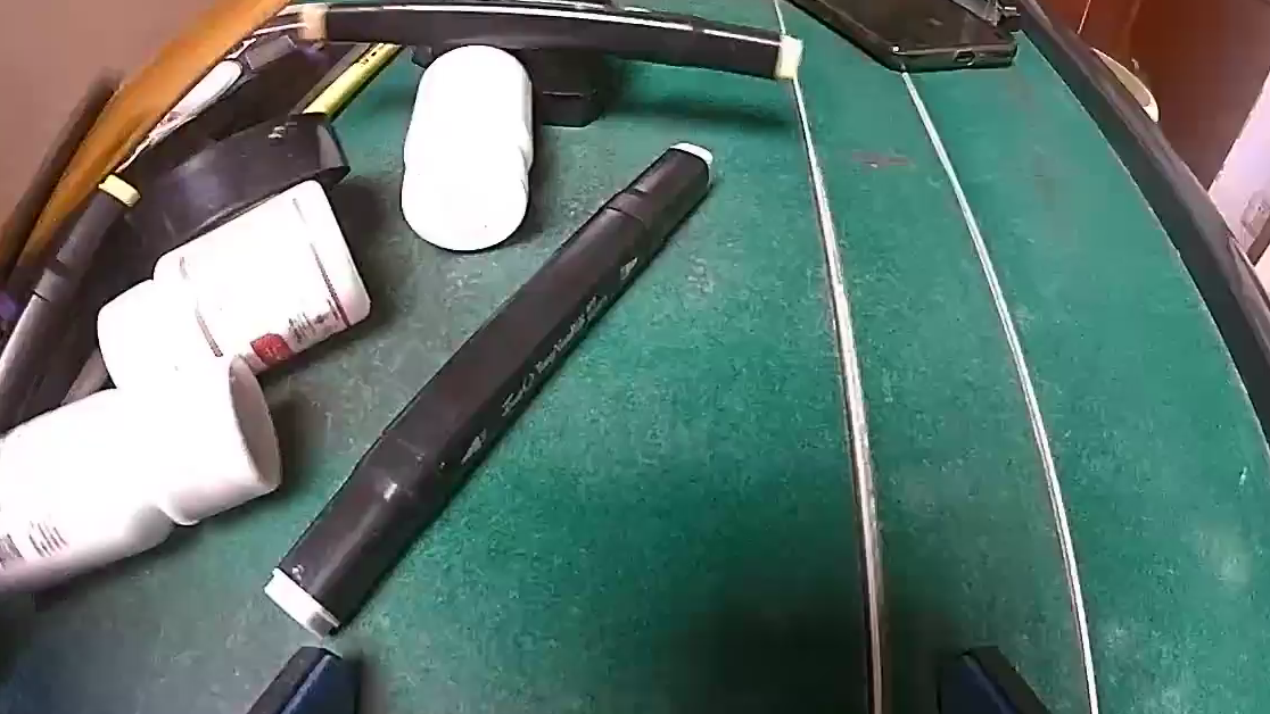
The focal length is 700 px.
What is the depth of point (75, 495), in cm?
10.0
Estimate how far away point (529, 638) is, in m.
0.119
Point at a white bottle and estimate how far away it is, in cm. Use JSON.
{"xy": [263, 287], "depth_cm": 12.5}
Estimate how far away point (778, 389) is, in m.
0.148
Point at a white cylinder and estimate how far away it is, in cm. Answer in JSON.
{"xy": [471, 111], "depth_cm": 15.6}
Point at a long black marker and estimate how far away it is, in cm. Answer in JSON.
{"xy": [427, 450], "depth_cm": 12.6}
